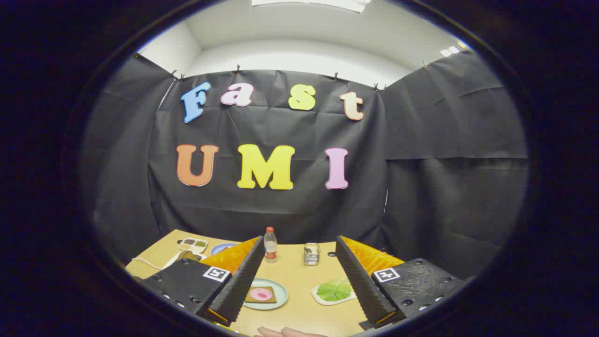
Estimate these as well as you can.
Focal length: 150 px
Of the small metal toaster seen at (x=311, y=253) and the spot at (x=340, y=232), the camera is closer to the small metal toaster seen at (x=311, y=253).
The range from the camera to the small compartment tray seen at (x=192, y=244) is 21.5 inches.
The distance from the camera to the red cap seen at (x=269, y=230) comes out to 23.1 inches.
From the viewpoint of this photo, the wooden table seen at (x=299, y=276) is 19.6 inches away.
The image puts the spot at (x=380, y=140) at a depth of 39.7 inches.
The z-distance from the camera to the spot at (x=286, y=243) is 36.4 inches.
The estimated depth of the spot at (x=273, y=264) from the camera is 22.9 inches.
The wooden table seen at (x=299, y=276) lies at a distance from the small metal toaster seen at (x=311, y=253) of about 5.7 inches.
